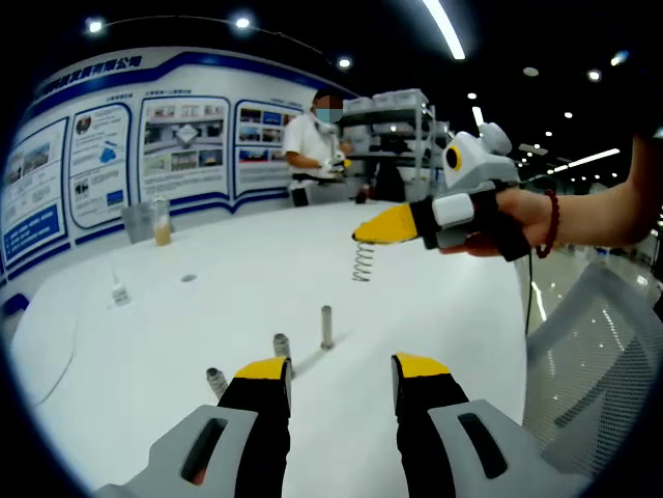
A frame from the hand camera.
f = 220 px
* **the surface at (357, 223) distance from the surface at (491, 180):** 767mm
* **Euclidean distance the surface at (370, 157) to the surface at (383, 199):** 551mm
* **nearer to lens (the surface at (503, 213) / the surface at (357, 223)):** the surface at (503, 213)
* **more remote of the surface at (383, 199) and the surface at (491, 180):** the surface at (383, 199)
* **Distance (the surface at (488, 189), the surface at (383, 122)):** 3011mm
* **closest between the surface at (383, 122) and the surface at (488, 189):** the surface at (488, 189)
